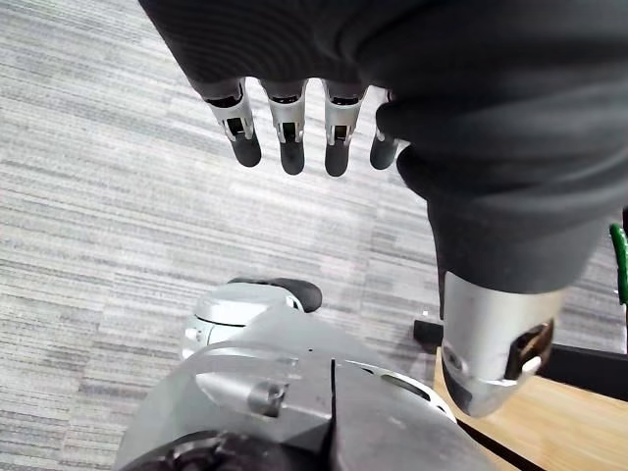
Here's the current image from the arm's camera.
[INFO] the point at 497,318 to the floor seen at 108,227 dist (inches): 25
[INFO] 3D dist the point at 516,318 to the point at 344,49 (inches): 3
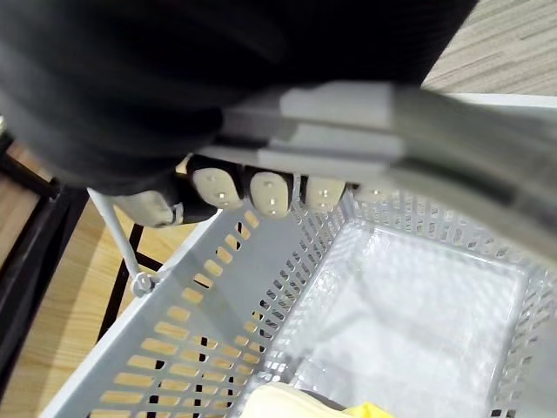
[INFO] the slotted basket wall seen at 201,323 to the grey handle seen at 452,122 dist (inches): 9
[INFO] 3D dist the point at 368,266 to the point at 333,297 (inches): 2
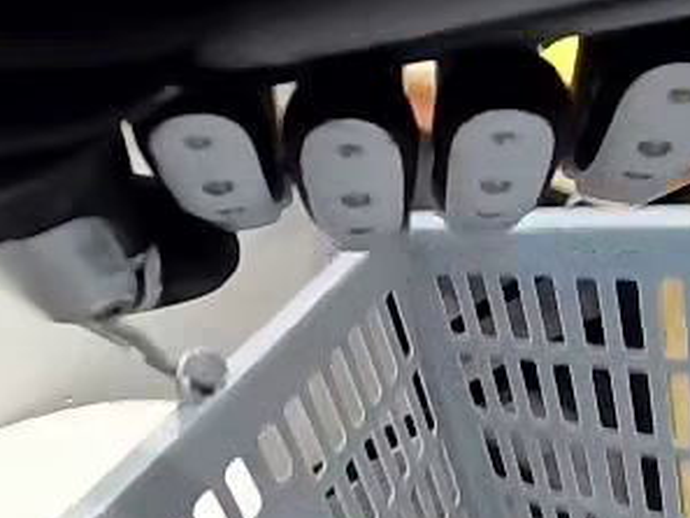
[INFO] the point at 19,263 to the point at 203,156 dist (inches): 1
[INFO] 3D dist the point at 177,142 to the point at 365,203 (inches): 1
